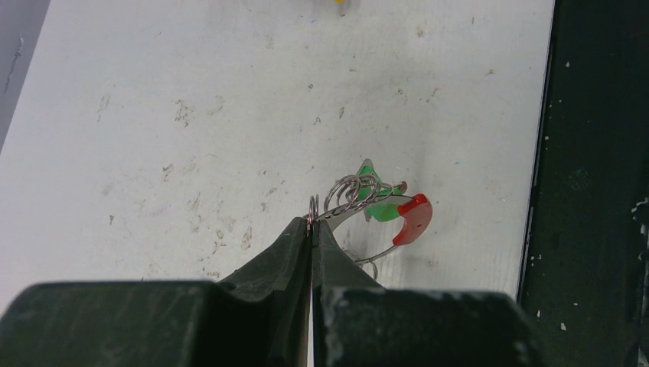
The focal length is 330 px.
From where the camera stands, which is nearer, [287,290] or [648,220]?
[287,290]

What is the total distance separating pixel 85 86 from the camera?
0.457 metres

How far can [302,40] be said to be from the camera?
1.095 ft

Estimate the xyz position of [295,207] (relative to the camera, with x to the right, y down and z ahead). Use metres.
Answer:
(-0.024, 0.018, 0.302)

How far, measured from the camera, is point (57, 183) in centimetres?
44.1

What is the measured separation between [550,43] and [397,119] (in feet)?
0.411

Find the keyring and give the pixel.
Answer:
(360, 199)

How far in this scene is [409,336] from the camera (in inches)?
1.18

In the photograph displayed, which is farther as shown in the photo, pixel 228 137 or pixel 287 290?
pixel 228 137

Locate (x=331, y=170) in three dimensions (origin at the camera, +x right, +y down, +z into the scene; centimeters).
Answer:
(0.7, -1.6, 29.6)

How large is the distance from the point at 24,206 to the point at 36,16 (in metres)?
0.328

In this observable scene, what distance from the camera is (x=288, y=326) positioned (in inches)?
3.04

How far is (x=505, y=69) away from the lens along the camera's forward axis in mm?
257

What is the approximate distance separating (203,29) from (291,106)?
16.9cm

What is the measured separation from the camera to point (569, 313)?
0.214 metres

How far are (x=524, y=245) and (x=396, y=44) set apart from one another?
0.641 feet

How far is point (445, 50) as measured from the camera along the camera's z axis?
27.7 cm
